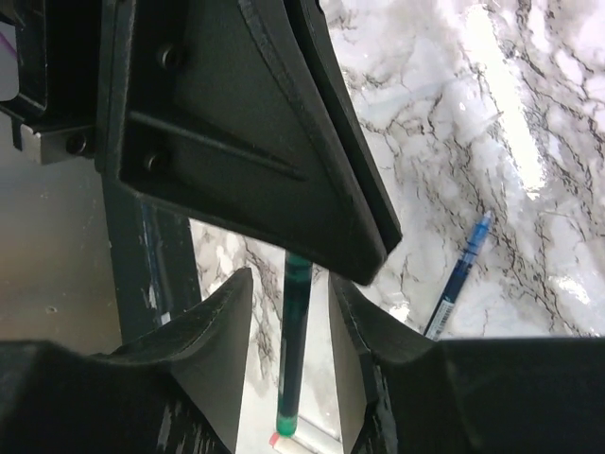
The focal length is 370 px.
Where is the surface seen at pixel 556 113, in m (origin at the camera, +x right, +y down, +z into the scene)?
(0.150, -0.069, 0.219)

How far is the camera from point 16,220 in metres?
0.520

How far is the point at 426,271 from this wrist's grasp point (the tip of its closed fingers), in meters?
0.136

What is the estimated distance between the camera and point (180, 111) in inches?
4.05

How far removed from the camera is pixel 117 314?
15.94 inches

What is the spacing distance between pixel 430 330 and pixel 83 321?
0.396 m

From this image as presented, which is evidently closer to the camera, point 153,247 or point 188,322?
point 188,322

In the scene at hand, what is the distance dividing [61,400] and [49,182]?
0.546 m

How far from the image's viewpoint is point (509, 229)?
228 mm

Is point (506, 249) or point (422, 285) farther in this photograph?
point (422, 285)

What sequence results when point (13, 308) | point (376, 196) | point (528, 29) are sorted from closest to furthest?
point (376, 196), point (528, 29), point (13, 308)

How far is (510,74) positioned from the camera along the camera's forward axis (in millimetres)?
231

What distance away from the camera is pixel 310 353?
0.958 ft

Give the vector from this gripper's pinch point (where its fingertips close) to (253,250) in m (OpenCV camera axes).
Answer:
(-0.038, -0.001, 0.173)

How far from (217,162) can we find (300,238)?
32mm

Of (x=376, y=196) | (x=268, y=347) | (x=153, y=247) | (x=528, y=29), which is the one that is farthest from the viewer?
(x=153, y=247)

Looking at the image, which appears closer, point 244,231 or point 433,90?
point 244,231

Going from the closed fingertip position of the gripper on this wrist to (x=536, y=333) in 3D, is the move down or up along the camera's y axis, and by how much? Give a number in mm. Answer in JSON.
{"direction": "down", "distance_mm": 43}

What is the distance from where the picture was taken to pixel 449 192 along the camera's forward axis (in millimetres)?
246

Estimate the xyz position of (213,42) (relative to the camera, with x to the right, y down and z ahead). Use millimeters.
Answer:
(-23, -46, 91)

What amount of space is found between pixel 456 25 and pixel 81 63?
0.240 meters

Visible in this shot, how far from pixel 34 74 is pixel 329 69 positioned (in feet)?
0.250

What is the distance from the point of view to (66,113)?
9.9cm

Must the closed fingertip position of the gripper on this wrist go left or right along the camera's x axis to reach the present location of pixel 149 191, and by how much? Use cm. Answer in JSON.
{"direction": "left", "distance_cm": 3.9}

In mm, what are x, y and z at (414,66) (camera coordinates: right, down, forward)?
(77, -114, 260)

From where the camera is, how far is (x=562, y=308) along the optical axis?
21.4 centimetres

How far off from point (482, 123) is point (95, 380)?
0.833ft
